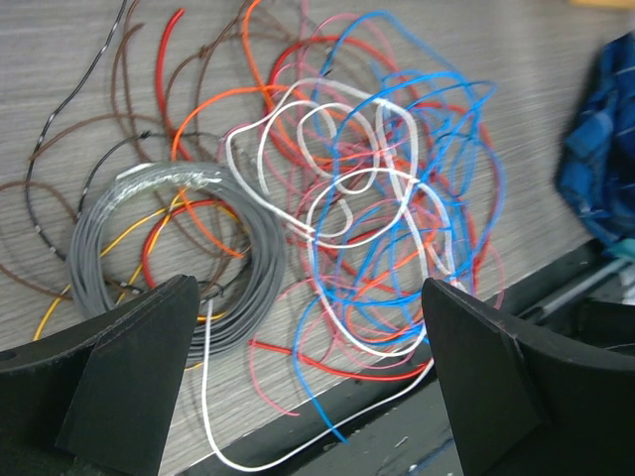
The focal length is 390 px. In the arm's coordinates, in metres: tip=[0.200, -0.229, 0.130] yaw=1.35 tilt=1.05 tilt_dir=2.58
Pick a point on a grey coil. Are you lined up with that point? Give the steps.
Grey coil: pixel (260, 248)
Spot straight below the gripper: (223, 281)
Gap right in the image: about 0.020 m
Gap up in the image: about 0.021 m
Image right, in the arm's axes = (cos(yaw), sin(yaw)) = (cos(1.35), sin(1.35)) = (0.219, 0.976)
Image up, in the arm's axes = (-sin(yaw), cos(yaw)) = (-0.976, 0.219)
Move = gap right * image right + gap up * image up = 0.020 * (0.219, 0.976) + 0.021 * (-0.976, 0.219) = (-0.016, 0.024) m
New position = tip + move = (0.200, -0.229) + (-0.016, 0.024) = (0.184, -0.205) m
Length of the move = sqrt((-0.016)^2 + 0.024^2) = 0.029 m
Lined up (within 0.02 m)? 0.029 >= 0.02, so no
